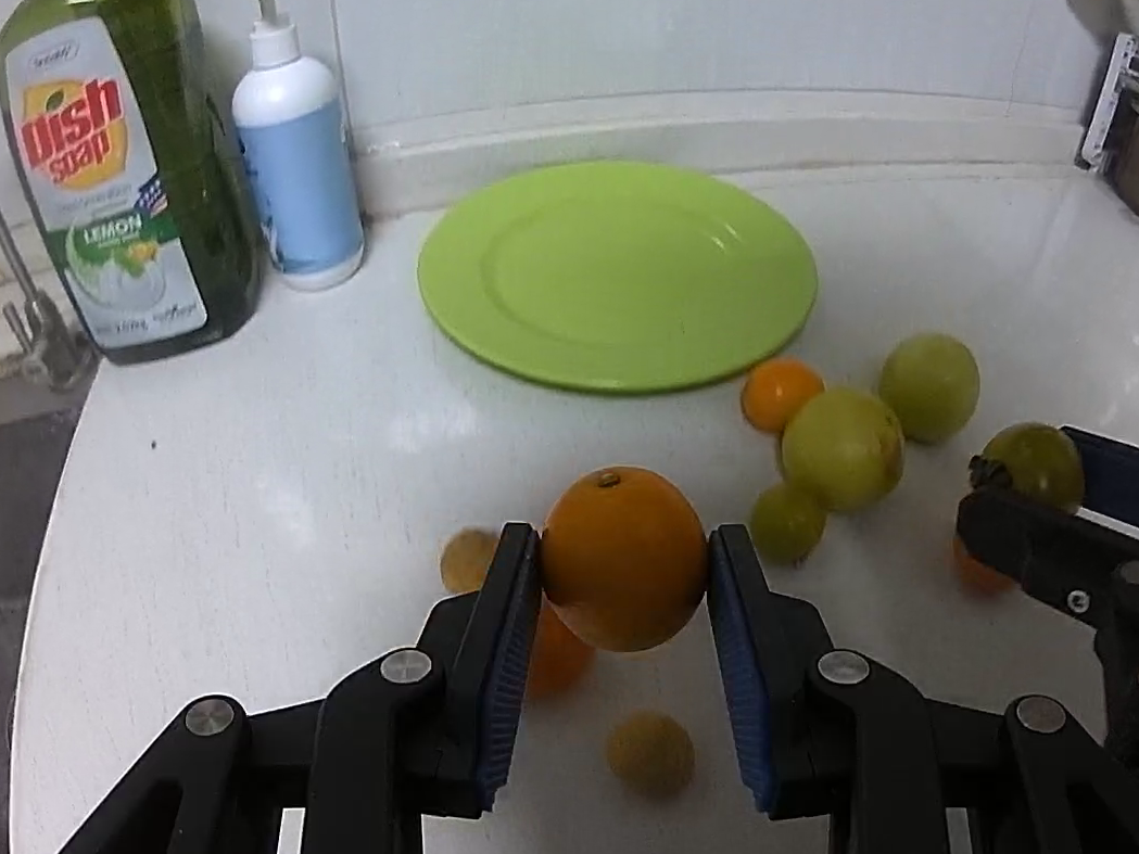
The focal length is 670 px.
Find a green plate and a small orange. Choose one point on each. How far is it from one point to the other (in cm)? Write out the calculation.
Green plate: pixel (458, 289), depth ≈ 34.3 cm
Small orange: pixel (781, 394), depth ≈ 28.1 cm
Difference in the image plane ≈ 16.3 cm
Depth difference = 34.3 − 28.1 = 6.2 cm
Distance = √(difference in the image plane² + depth difference²) = √(16.3² + 6.2²) = 17.4 cm
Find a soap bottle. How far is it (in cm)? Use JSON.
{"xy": [122, 158], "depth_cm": 23.9}
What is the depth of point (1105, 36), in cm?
51.0
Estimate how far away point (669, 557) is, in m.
0.106
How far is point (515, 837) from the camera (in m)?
0.168
